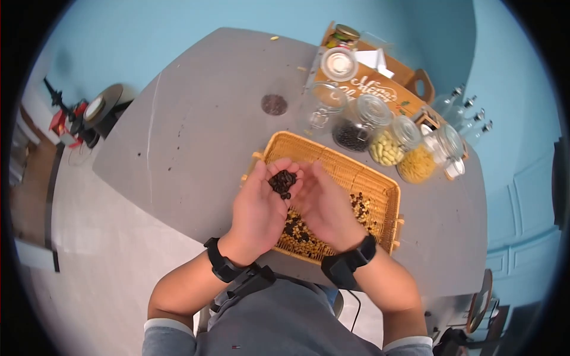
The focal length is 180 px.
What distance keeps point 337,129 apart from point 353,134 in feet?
0.148

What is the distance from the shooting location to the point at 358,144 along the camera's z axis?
1.483ft

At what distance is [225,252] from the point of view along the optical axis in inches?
8.56

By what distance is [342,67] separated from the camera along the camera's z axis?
0.377m

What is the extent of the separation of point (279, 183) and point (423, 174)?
0.413 m

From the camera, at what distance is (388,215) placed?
422 millimetres

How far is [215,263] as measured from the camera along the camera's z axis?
21.1cm

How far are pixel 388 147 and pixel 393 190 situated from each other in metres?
0.118

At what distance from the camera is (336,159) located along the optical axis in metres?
0.429

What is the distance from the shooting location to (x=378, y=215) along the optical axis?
423 mm

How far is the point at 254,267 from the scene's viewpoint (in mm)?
236

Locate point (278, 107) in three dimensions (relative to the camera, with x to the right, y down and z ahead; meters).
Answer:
(-0.027, -0.208, 0.468)

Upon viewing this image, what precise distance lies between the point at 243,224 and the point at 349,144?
0.350 m

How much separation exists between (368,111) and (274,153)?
0.796ft

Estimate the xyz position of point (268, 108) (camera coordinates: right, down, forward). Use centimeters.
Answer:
(-5.5, -20.1, 46.2)

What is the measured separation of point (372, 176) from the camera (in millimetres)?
424

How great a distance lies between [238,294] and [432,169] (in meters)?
0.592

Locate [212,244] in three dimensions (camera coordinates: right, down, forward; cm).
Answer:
(-10.4, 8.3, 22.3)
